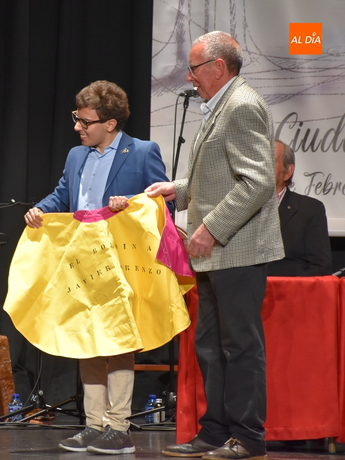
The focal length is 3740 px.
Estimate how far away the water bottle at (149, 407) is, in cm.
1720.0
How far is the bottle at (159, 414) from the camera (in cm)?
1745.0
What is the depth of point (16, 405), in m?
17.65
